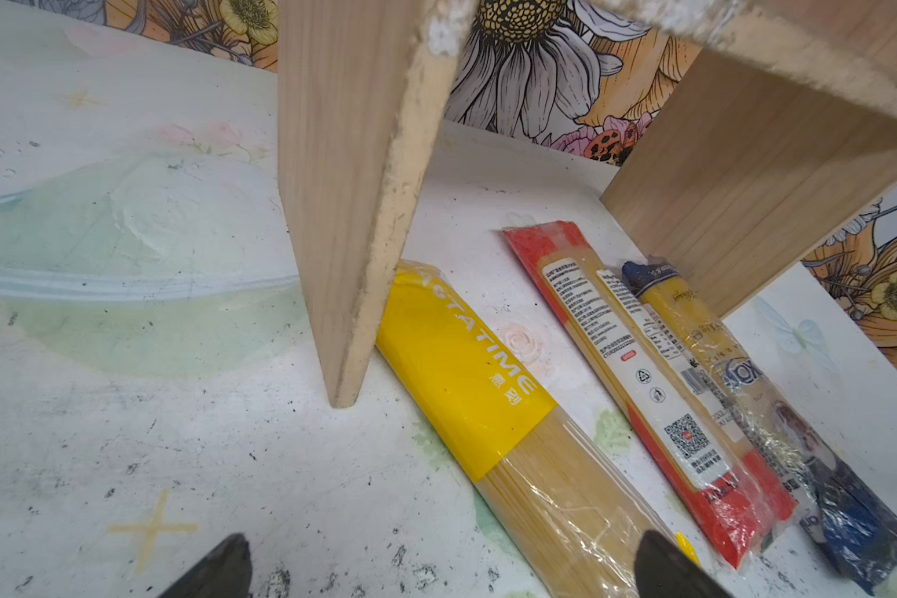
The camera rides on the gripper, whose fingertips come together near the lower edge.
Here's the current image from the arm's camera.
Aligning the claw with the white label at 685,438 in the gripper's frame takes 6.7 inches right and 3.7 inches down.
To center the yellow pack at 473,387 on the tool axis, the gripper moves 0.7 inches right and 1.7 inches down.
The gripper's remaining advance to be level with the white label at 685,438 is 5.9 inches.
